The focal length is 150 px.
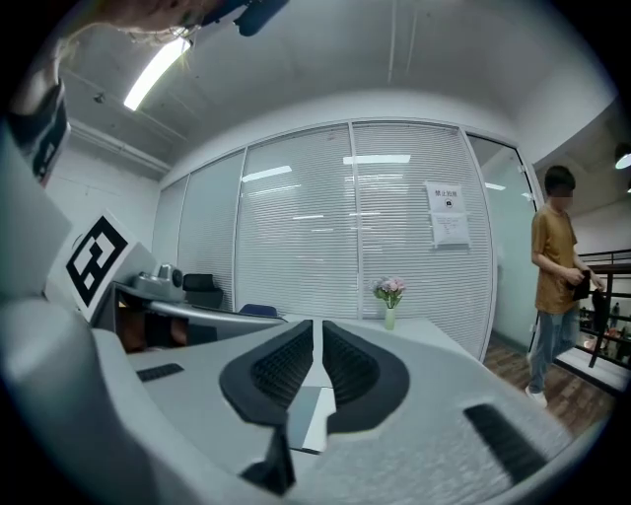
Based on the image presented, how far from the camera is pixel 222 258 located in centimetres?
130.4

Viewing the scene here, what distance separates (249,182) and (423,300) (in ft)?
5.845

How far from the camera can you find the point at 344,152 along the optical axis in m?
1.121

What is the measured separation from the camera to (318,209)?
1.123 m

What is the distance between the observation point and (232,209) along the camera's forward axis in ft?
4.350

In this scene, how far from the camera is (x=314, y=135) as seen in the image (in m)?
1.208

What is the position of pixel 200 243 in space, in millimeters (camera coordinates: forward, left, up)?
(1405, 1310, 62)

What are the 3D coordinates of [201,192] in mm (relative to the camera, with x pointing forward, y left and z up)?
(1490, 1432, 686)

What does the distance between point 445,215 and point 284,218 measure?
1.245m

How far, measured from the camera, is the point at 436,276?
2.891 feet

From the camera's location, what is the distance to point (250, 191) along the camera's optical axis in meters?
1.299

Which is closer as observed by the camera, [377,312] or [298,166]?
[377,312]

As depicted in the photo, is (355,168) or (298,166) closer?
(355,168)

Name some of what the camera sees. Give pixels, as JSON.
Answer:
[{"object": "notebook", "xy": [307, 419]}, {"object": "person", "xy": [557, 287]}]

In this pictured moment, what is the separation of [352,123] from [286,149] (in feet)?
2.182

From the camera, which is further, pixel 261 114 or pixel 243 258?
pixel 261 114

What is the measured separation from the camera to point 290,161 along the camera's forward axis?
4.040 ft

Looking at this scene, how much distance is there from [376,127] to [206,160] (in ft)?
6.777
